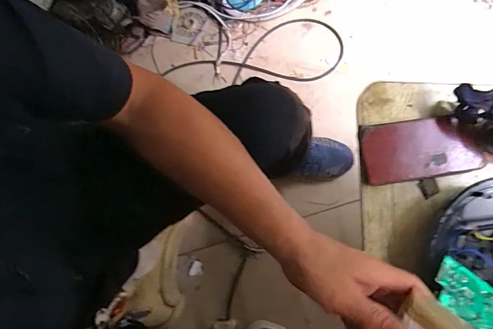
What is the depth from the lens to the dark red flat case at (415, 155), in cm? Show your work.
Opposite edges: (361, 172), (487, 155)
Physical size across the line of sight ≈ 17.4 cm
Size in the image = √((487 - 361)² + (172 - 155)²) = 127 px
Focal length ≈ 350 px
Depth = focal length · physical size / size in the image = 350 · 17.4 / 127 = 48.0 cm
